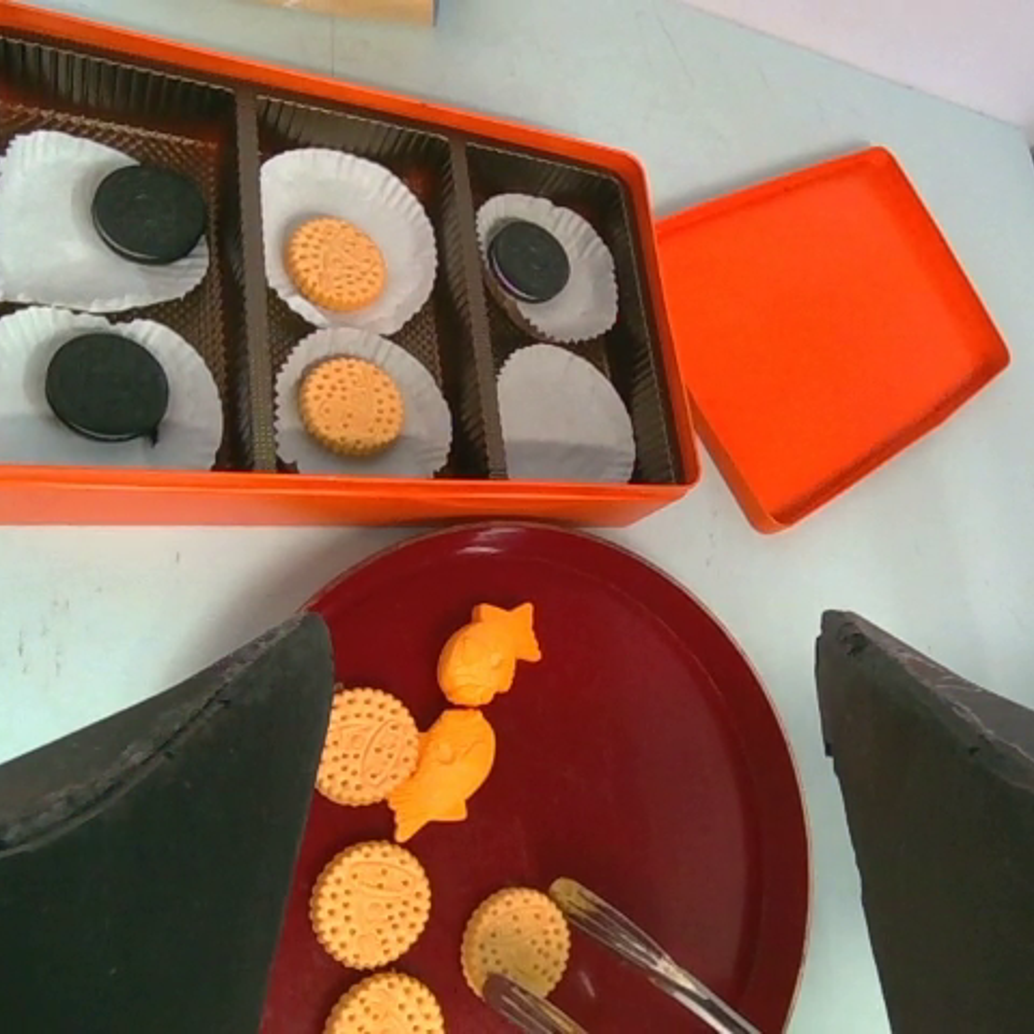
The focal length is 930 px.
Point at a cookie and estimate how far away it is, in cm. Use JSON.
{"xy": [515, 940], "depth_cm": 39.8}
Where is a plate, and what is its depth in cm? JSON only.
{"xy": [677, 733], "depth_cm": 48.2}
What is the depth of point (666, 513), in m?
0.526
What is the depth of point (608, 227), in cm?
52.5
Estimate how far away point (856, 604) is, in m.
0.581
